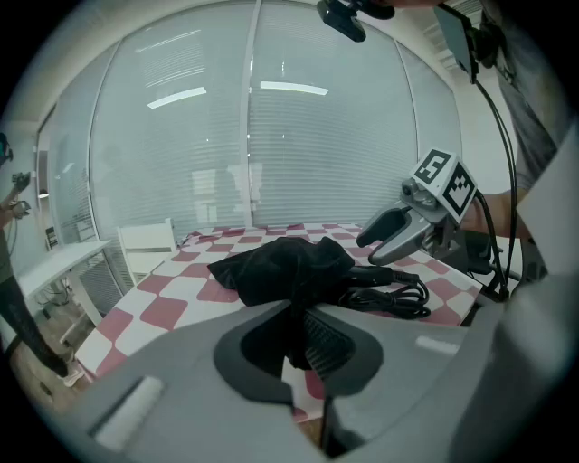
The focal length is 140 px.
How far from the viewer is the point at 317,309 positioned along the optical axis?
0.085 meters

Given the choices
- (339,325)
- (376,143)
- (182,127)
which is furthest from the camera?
(376,143)

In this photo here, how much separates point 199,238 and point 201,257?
173 millimetres

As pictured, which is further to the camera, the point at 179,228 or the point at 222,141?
the point at 179,228

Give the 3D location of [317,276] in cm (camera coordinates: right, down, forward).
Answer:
(2.2, 3.6, 11.1)

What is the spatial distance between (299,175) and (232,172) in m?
0.296

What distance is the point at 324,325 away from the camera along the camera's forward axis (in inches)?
2.67

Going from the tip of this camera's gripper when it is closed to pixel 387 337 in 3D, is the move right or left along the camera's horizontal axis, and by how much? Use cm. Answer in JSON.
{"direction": "right", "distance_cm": 3.4}

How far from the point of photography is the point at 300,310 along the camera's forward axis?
95mm

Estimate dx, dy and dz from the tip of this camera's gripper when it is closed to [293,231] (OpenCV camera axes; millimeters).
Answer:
(2, -63, 464)

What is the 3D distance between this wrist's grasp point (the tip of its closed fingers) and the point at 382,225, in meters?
0.204

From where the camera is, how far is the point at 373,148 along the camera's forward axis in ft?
2.016

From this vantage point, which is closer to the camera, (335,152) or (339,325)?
(339,325)

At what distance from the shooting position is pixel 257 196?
23.21 inches

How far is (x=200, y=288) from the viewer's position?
22.6 centimetres

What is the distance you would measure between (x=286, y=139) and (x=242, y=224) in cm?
43.1

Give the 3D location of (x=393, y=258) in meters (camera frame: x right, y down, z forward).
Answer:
(0.141, 0.034, 0.160)

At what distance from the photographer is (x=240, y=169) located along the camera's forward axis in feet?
1.721

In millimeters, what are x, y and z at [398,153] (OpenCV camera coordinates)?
(668, -499, 649)

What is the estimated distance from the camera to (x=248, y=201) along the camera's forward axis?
1.861 feet

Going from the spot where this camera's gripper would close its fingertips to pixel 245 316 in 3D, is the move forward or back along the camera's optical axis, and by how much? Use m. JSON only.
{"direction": "back", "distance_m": 0.037}

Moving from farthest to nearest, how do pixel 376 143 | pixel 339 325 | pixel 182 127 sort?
1. pixel 376 143
2. pixel 182 127
3. pixel 339 325

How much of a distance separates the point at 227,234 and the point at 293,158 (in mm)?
436

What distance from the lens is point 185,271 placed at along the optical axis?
0.275m

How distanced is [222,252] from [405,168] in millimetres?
1115

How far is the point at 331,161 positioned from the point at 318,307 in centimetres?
67.6
